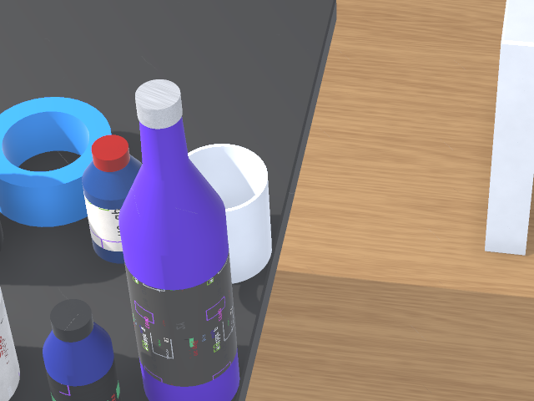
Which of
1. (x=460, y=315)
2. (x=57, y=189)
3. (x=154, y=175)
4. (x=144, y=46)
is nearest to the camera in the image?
(x=154, y=175)

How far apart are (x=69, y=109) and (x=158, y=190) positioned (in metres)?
0.36

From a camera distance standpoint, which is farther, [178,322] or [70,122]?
[70,122]

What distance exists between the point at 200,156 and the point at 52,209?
0.14 meters

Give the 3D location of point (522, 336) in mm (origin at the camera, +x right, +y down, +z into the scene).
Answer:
(380, 201, 2436)

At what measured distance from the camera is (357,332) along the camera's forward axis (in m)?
2.45

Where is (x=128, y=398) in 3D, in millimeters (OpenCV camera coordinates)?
(-108, 154, 1282)

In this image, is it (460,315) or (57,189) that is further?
(460,315)

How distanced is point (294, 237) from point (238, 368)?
132.3cm

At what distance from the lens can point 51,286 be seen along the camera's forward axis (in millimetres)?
1367

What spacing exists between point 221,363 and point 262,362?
3.909ft

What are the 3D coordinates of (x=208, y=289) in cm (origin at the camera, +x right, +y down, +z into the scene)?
(-4.2, 6.3, 117.0)

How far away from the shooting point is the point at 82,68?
1561 millimetres

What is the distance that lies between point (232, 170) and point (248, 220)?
7.0cm

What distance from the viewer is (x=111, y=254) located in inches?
54.17

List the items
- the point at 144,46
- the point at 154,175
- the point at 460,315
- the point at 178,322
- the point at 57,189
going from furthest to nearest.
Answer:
the point at 460,315, the point at 144,46, the point at 57,189, the point at 178,322, the point at 154,175

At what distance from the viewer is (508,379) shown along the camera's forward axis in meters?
2.38

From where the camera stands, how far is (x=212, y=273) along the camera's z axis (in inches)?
45.80

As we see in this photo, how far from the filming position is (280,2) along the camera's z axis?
5.311ft

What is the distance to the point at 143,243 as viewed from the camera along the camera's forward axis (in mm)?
1135

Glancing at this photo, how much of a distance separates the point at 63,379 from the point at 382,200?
149.4 cm

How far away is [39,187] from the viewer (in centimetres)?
138.2

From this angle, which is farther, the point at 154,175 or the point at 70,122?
the point at 70,122
